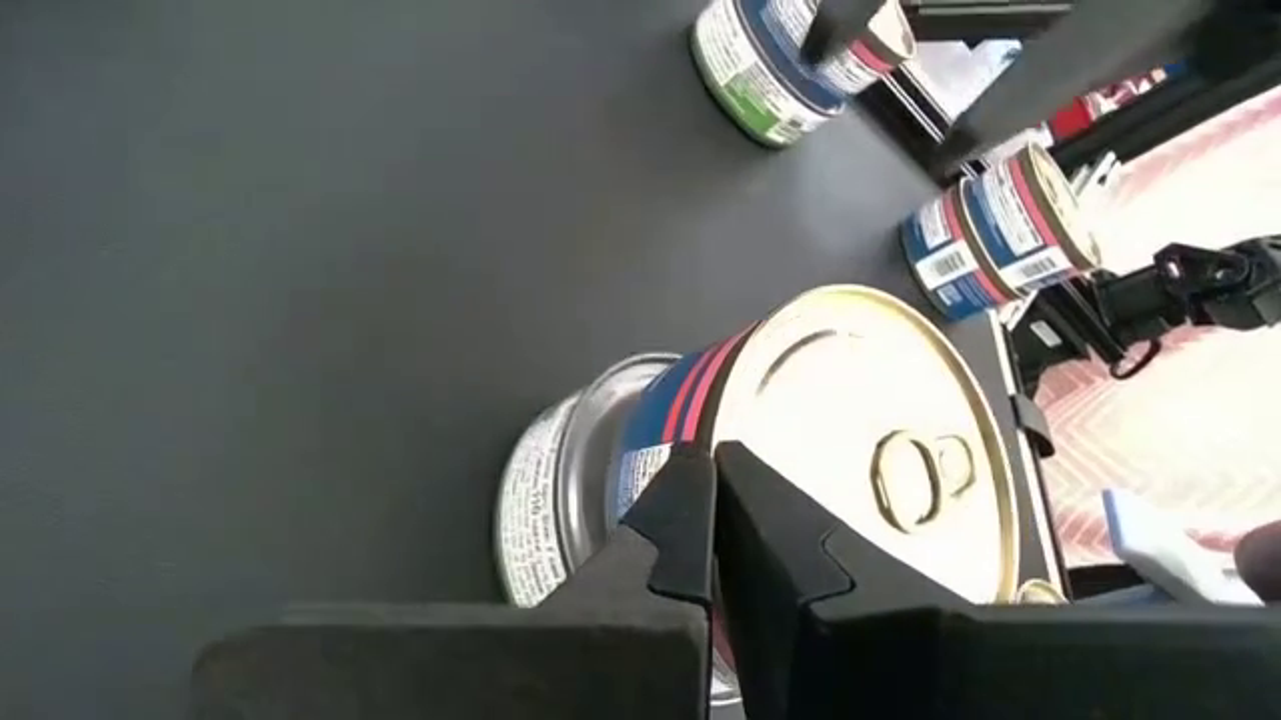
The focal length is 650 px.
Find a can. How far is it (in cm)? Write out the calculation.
Position in the image: (781, 97)
Edges: (699, 74), (887, 74)
Span in the image = 887 − 699 = 188 px
True span ≈ 8.9 cm
Distance = focal length × true span ÷ span in the image = 650 × 8.9 ÷ 188 = 30.8 cm
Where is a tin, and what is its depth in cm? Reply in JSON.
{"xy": [837, 387], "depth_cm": 13.6}
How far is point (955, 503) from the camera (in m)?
0.144
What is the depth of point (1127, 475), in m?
1.904
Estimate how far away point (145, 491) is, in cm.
11.8
